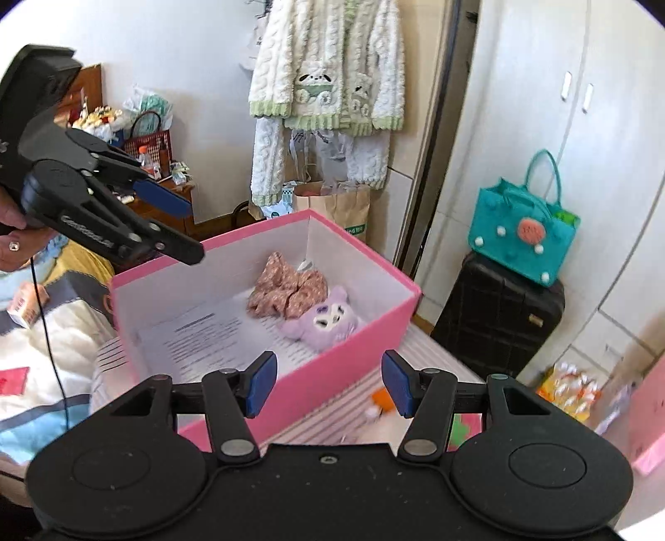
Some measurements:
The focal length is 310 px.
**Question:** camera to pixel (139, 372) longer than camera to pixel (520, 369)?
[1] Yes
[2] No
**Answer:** 2

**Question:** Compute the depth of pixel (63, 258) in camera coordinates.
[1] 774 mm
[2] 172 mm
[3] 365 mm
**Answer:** 1

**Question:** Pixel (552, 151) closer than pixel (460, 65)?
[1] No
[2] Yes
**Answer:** 2

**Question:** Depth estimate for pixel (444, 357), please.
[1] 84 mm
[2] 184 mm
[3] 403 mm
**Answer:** 3

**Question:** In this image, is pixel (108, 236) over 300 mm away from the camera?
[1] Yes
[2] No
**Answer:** 2

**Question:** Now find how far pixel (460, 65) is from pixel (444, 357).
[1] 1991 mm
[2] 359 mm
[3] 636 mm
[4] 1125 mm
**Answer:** 4

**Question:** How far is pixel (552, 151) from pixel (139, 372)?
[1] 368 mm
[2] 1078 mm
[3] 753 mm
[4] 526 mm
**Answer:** 2

